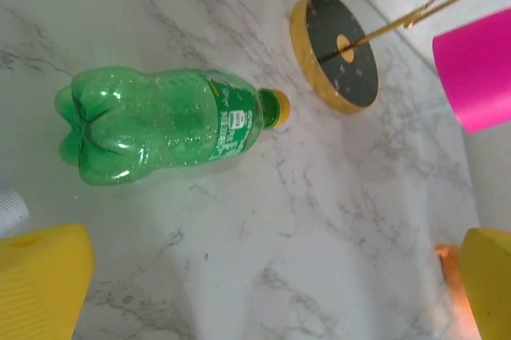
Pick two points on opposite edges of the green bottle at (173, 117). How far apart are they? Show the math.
Actual span: about 5.6 cm
Opposite edges: (168, 70), (178, 165)
Span in the image = sqrt((178 - 168)^2 + (165 - 70)^2) = 96 px
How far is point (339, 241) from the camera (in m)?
0.36
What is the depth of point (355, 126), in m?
0.45
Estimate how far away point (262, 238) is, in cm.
28.8
